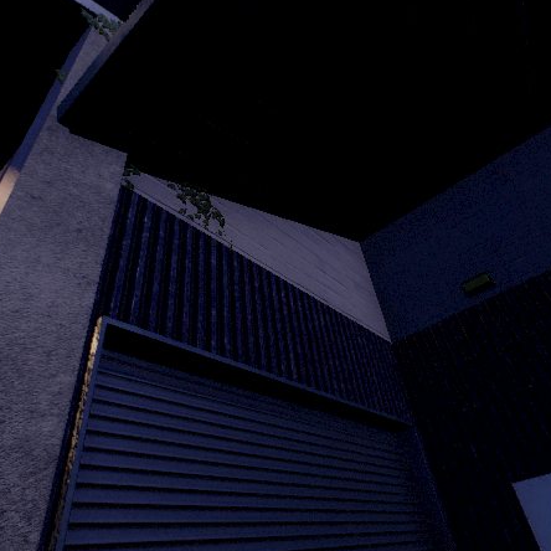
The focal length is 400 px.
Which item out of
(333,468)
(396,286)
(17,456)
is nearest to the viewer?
(17,456)

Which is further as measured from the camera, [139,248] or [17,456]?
[139,248]

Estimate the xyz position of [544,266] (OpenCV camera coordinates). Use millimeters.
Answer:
(4215, -148, 5961)

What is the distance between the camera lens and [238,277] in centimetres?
461

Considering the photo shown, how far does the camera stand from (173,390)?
11.3ft

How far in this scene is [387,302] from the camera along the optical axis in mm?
7680

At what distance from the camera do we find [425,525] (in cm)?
543

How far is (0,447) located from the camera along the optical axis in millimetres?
2062

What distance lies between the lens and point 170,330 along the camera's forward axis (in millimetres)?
3472

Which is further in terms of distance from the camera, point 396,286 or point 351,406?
point 396,286

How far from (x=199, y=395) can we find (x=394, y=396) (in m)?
3.73

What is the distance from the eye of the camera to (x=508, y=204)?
22.1 feet

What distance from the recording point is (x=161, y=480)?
2999 mm

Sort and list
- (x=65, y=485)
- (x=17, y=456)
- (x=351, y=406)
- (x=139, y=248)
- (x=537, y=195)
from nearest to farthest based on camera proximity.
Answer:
1. (x=17, y=456)
2. (x=65, y=485)
3. (x=139, y=248)
4. (x=351, y=406)
5. (x=537, y=195)

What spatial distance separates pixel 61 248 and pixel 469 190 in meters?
7.08

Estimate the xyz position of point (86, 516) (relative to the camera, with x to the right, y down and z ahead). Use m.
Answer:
(-1.12, 1.44, 2.54)

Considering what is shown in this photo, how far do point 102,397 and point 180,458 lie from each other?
0.77m

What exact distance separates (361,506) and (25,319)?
4022mm

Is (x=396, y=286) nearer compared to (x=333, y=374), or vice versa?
(x=333, y=374)

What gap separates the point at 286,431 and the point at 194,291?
5.76ft

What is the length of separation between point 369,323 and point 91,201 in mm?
5038

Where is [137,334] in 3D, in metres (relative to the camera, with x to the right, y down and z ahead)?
(-1.04, 0.44, 3.12)

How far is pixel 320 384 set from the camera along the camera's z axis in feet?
15.8
